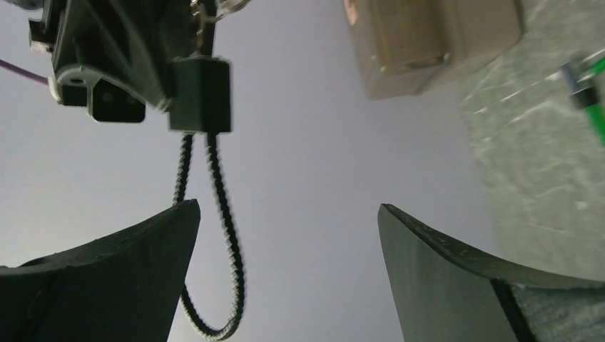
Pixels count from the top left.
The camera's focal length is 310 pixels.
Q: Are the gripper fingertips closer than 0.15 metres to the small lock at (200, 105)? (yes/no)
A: Yes.
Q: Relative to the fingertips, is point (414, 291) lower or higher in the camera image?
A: Lower.
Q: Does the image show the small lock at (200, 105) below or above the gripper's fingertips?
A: Above.
